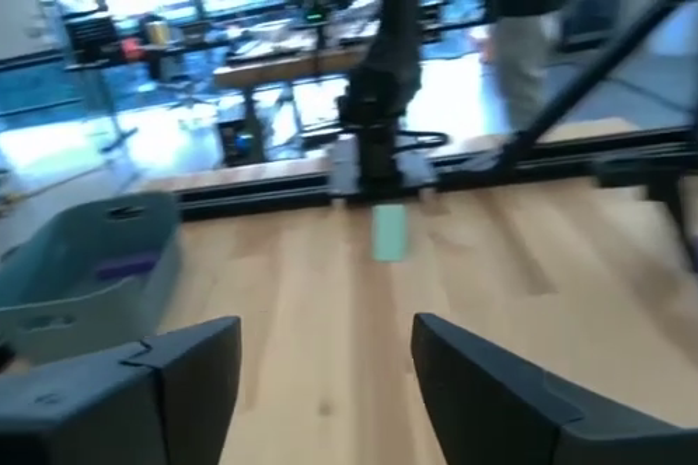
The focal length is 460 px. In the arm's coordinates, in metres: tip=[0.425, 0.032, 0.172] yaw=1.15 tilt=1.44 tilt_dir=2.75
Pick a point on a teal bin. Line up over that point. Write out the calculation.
Teal bin: pixel (72, 321)
Where the gripper would land: below the image
Error right in the image ≈ -0.199 m
Error up in the image ≈ 0.201 m
Image right, in the arm's axes = (cos(yaw), sin(yaw)) = (cos(1.15), sin(1.15)) = (0.408, 0.913)
Image up, in the arm's axes = (-sin(yaw), cos(yaw)) = (-0.913, 0.408)
Move = error right × image right + error up × image up = -0.199 × (0.408, 0.913) + 0.201 × (-0.913, 0.408) = (-0.265, -0.100) m
New position = tip + move = (0.425, 0.032) + (-0.265, -0.100) = (0.160, -0.068) m
Length of the move = √((-0.265)² + (-0.100)²) = 0.283 m
Already lined up (within 0.02 m)? 0.283 ≥ 0.02, so no
